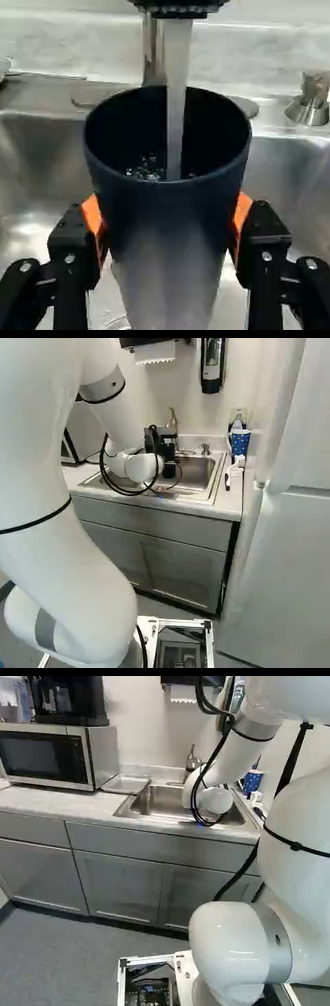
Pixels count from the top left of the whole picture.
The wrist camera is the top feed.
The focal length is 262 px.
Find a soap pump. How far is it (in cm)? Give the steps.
Location: (314, 98)
Edge pixels: (302, 124), (329, 70)
Apparent size = √((329 - 302)² + (124 - 70)²) = 60 px
Actual size ≈ 6.9 cm
Distance = focal length · actual size / apparent size = 262 · 6.9 / 60 = 30.1 cm
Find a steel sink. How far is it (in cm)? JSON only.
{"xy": [1, 244], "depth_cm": 39.7}
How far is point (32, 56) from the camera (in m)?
0.440
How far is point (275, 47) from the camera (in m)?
0.377
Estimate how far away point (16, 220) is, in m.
0.417
